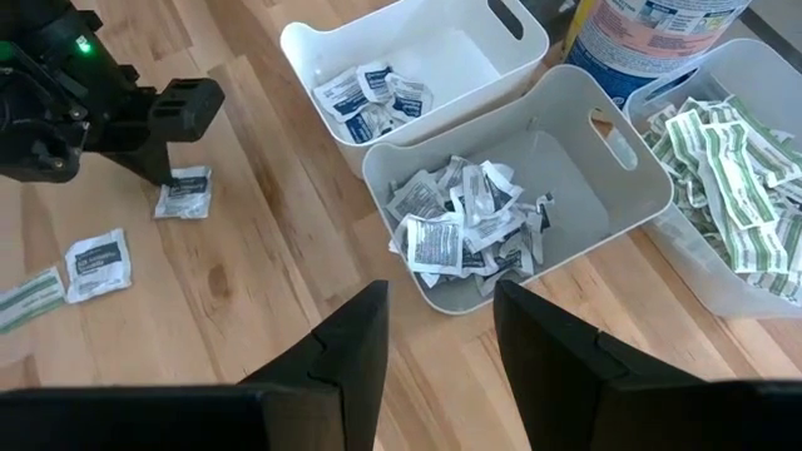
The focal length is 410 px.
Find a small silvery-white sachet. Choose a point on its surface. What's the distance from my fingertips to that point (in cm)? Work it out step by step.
Where the fingertips would meet: pixel (447, 294), depth: about 10.9 cm
Small silvery-white sachet: pixel (98, 261), depth: about 35.1 cm
Forward = object depth - fingertip depth = 35.1 - 10.9 = 24.2 cm
Right of the fingertips: about -28.1 cm
Down from the fingertips: about 1.3 cm
Distance = sqrt(forward^2 + right^2 + down^2) = sqrt(24.2^2 + (-28.1)^2 + 1.3^2) = 37.1 cm
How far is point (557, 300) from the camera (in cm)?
33.7
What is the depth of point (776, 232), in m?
0.304
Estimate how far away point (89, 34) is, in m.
0.268
